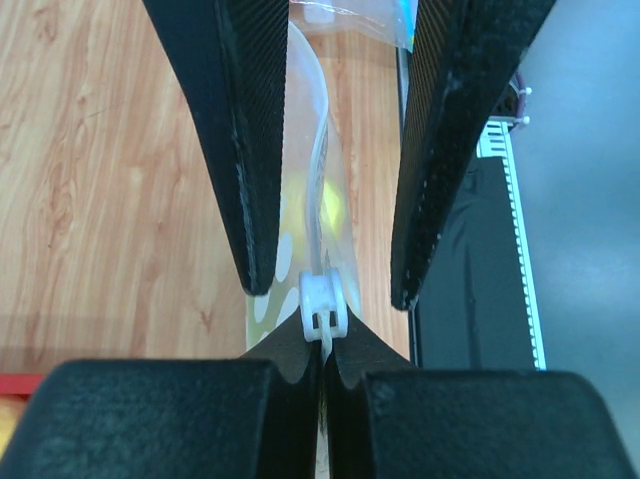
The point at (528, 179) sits 45.4 cm from the camera.
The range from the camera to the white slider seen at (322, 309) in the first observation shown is 9.5 cm.
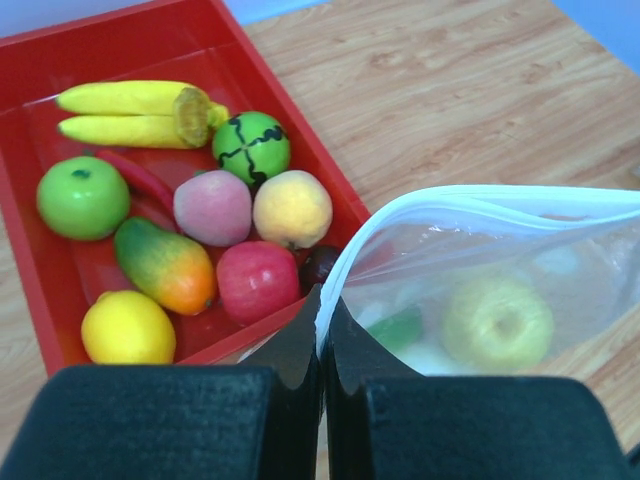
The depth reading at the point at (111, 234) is 41.4 cm.
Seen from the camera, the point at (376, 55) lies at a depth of 58.0 cm.
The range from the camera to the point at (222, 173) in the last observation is 37.7 cm.
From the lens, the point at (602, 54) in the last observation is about 62.7 cm away.
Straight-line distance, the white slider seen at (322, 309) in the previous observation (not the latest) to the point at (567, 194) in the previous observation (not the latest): 46.0 cm.
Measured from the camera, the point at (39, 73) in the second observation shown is 46.1 cm away.
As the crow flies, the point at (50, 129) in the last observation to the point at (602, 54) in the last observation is 81.8 cm.
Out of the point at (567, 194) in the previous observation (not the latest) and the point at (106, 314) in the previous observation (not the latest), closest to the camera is the point at (106, 314) in the previous observation (not the latest).
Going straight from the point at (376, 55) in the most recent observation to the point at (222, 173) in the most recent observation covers 34.2 cm.
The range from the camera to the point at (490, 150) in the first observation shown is 46.1 cm.
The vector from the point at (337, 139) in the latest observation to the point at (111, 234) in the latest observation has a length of 28.8 cm.
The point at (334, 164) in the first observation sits 43.1 cm from the camera.
